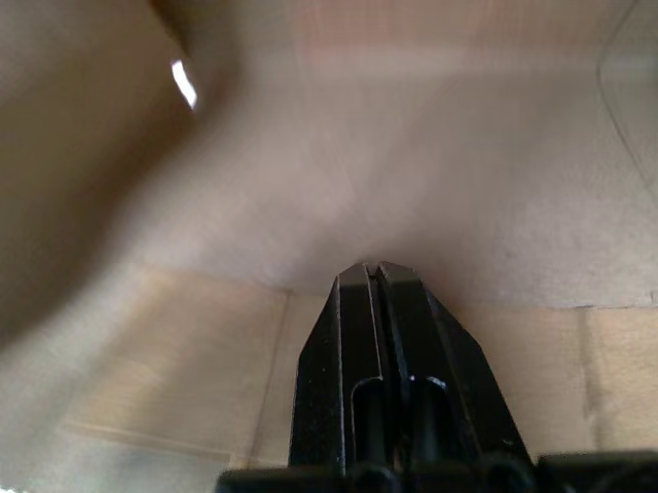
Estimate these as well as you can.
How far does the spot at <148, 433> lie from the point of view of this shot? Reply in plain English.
It's about 0.089 m away.
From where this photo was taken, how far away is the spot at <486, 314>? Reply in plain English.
The spot at <486, 314> sits about 0.102 m away.
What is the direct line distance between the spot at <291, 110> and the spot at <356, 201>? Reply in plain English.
Roughly 0.039 m in a straight line.
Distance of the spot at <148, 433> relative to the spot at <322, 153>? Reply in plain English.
Roughly 0.087 m.
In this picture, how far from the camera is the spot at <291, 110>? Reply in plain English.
0.132 m from the camera.
